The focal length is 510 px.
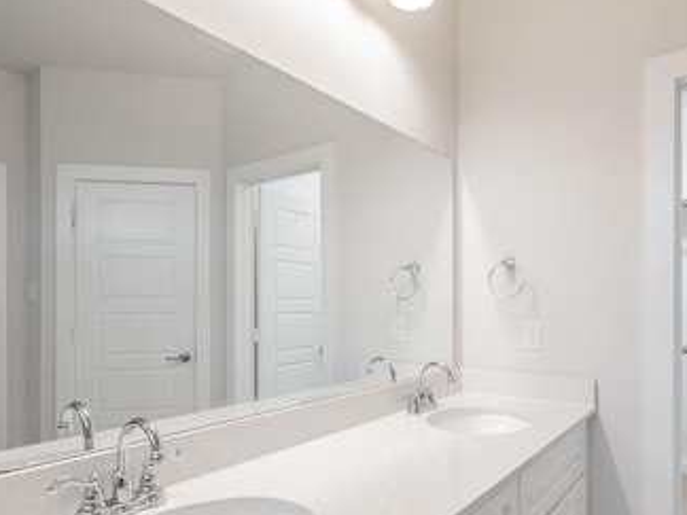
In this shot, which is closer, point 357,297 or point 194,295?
point 194,295

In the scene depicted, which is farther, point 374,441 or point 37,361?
point 374,441

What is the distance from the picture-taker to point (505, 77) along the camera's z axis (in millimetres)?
2047

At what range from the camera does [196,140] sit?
4.23ft

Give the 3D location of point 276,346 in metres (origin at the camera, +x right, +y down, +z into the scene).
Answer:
(-0.18, 0.26, 1.48)

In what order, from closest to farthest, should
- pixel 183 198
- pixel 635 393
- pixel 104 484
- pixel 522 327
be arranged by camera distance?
pixel 104 484 < pixel 183 198 < pixel 635 393 < pixel 522 327

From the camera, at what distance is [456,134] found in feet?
7.07

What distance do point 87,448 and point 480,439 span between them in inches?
36.8

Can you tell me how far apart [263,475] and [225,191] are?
2.26 feet

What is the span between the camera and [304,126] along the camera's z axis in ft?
5.07

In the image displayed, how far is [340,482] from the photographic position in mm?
1060

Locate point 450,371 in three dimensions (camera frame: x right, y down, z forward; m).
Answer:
(0.44, 0.46, 1.96)

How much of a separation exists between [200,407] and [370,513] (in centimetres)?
52

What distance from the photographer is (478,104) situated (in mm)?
2113

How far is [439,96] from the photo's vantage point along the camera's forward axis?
207 cm

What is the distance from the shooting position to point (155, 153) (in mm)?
1230

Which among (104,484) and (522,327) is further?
(522,327)

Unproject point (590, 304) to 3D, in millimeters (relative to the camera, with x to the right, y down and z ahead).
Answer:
(892, 171, 1738)

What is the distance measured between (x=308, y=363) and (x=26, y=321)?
755 mm

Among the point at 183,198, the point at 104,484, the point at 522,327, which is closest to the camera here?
the point at 104,484

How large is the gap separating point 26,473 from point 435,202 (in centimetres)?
160

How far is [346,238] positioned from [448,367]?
68 centimetres

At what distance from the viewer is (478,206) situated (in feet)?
6.80
